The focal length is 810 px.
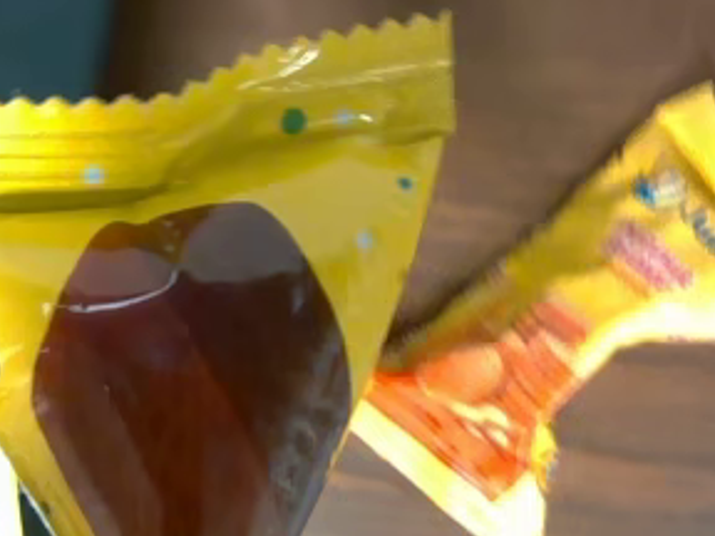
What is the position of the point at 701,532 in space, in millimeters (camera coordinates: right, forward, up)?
(100, 264, -80)

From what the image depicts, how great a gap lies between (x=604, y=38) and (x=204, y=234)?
0.18 metres

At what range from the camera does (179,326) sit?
0.242ft

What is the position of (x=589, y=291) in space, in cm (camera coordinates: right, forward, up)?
(5.4, 21.1, -0.6)

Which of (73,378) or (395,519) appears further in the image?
(395,519)

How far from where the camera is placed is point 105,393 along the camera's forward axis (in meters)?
0.07

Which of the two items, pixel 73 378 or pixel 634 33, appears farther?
pixel 634 33

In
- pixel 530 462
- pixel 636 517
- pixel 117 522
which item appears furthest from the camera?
pixel 636 517

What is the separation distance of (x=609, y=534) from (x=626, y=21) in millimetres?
148

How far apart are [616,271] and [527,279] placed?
2.2 cm

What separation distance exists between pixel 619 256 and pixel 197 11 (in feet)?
0.41

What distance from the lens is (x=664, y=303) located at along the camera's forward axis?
8.25 inches

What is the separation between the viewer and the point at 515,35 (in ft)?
0.76

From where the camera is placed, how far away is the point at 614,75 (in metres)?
0.24

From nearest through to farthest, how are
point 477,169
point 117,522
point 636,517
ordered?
1. point 117,522
2. point 477,169
3. point 636,517

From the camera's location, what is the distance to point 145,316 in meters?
0.07

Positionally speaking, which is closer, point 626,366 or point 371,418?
point 371,418

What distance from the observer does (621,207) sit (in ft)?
0.73

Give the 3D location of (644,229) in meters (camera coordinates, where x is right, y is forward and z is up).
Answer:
(0.067, 0.215, 0.009)

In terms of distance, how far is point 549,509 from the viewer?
10.07 inches

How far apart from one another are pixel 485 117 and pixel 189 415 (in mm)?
178

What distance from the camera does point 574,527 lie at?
0.847ft
